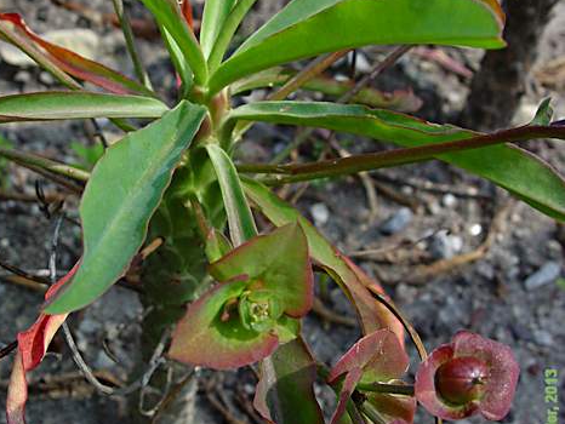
How wide does the hand have to open to take the dead twig located at (x=463, y=257), in cm?
0.4 centimetres.
I want the one farther from the camera, the dead twig located at (x=463, y=257) or the red-tinged leaf located at (x=21, y=370).
The dead twig.
Determine the distance from the dead twig located at (x=463, y=257) to the red-tinged leaf located at (x=21, y=370). (Unit: cm)
25.2 centimetres.
